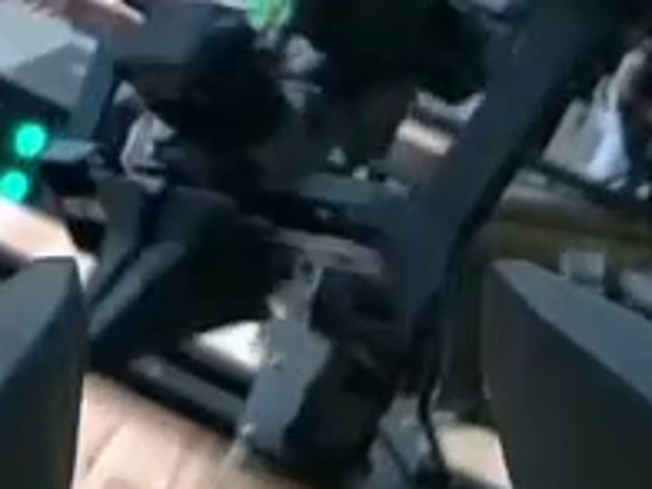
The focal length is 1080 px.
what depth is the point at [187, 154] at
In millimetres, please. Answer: 427
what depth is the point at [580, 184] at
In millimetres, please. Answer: 1971
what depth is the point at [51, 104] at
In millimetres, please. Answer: 2284
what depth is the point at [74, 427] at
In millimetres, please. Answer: 99
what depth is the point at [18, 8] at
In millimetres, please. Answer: 4657
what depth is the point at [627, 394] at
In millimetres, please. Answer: 82
